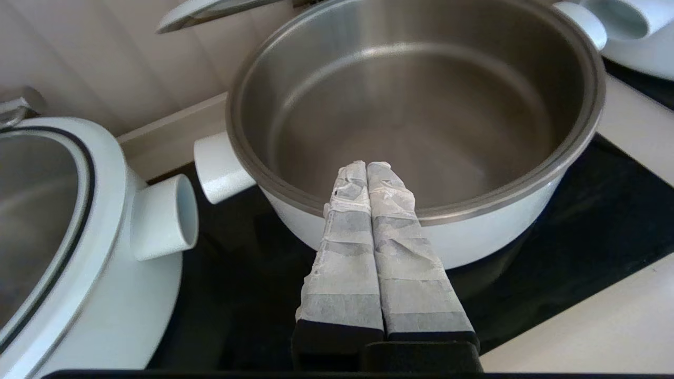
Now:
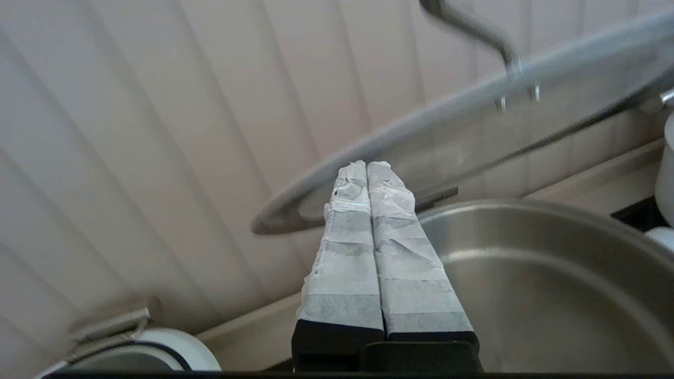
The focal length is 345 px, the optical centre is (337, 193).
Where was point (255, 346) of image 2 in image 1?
[165, 152]
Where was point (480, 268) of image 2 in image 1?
[387, 64]
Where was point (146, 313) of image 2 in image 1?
[23, 103]
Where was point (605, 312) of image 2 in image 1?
[489, 91]
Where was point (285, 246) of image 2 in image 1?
[186, 43]
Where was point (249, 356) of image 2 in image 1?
[160, 160]
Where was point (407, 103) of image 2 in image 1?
out of view
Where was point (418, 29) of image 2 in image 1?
out of view
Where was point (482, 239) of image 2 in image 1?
[391, 33]
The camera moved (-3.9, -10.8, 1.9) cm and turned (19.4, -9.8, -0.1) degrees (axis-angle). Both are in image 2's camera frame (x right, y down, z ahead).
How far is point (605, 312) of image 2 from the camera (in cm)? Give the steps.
Match in image 1: (489, 91)
Lens distortion: small
Corrected for the turn = (489, 91) rotated by (-19.4, 9.8, 0.1) degrees = (558, 207)
Disparity in y = 207 - 312 = -105 px
Pixels from centre = 207 - 193 = 14 px
Depth = (focal length * move down - pixels from centre * move ahead) / disparity = (345 * (-10.8) - 14 * 1.9) / (-105) = (-3726 - 26.6) / (-105) = -3752.6 / (-105) = 35.7 cm
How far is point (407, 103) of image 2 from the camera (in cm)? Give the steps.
Match in image 1: out of view, so can't triangulate
Depth by eye ≈ 43.3 cm
